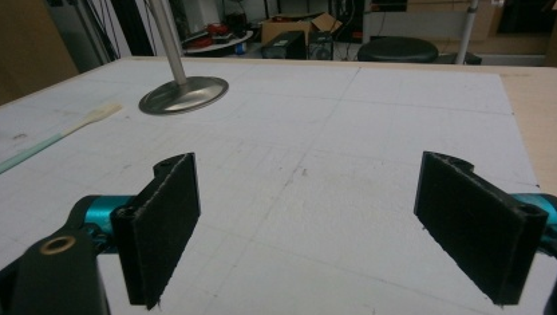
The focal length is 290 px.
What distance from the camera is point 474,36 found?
202.9 centimetres

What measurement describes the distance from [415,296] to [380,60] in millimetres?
1124

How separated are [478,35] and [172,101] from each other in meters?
2.320

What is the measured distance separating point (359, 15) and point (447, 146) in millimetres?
2741

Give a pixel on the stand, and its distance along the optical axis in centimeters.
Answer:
[182,95], 45.3 centimeters

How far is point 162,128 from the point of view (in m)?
0.393

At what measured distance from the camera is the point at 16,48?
5.329 ft

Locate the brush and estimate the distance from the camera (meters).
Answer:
(55,140), 0.400 meters

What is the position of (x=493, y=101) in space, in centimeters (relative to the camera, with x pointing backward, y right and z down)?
(-34.9, 25.8, -6.8)

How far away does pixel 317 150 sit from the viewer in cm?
30.6

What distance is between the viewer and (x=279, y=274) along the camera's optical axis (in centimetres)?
19.5

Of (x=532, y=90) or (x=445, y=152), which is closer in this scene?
(x=445, y=152)

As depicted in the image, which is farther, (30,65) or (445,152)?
(30,65)

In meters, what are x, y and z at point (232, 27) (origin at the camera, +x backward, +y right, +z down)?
(-3.399, -0.542, -1.523)

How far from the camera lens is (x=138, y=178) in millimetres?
303

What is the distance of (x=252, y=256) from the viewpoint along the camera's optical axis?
208mm

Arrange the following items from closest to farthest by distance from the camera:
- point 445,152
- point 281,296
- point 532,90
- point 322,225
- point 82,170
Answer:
point 281,296 → point 322,225 → point 445,152 → point 82,170 → point 532,90

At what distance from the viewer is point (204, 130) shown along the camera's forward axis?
372 millimetres

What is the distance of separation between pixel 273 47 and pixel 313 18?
1390mm
